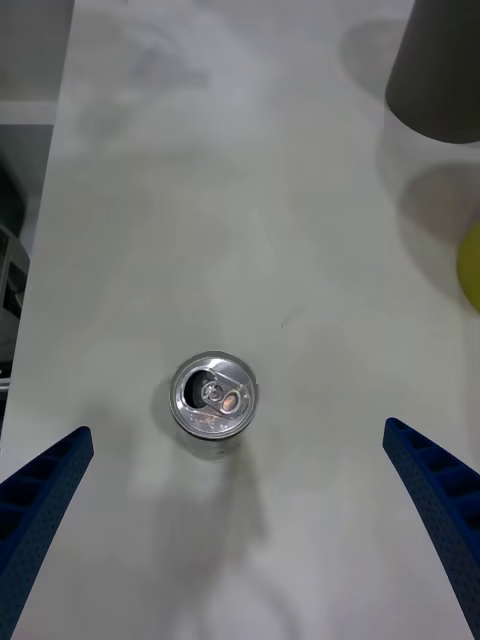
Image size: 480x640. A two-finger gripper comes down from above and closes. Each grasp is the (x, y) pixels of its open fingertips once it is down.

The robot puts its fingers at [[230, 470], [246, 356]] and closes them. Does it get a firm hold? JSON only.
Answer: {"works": true}

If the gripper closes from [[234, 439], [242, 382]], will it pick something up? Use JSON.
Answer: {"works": false, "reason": "too_narrow"}

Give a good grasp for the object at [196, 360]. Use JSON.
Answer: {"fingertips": [[155, 398], [267, 414]]}

